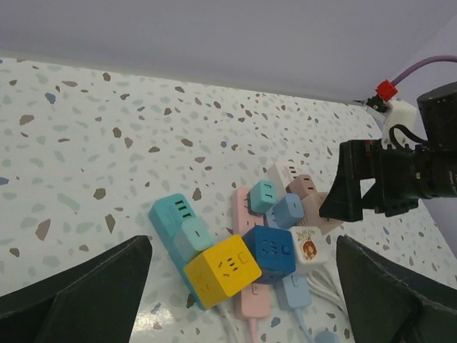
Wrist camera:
Which side of the gripper, left or right, faces toward the white cube at (308, 245) in the camera image? Right.
Using column numbers that increase to the right, is the column of the white cube at (308, 245) the bigger number compared with the yellow cube at (223, 270)? Yes.
